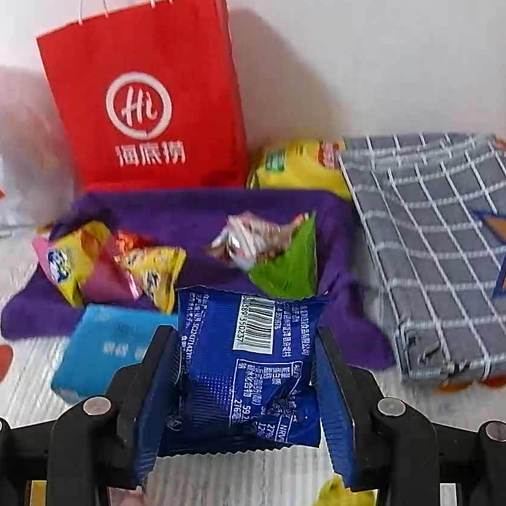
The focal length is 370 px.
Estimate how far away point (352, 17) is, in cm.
41.2
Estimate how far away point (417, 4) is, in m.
0.39
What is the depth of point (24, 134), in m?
0.43
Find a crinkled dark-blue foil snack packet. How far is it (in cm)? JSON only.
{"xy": [244, 395], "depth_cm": 10.1}
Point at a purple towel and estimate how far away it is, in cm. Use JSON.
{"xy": [184, 219], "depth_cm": 46.7}
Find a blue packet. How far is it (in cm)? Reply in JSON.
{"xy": [111, 338], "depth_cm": 26.8}
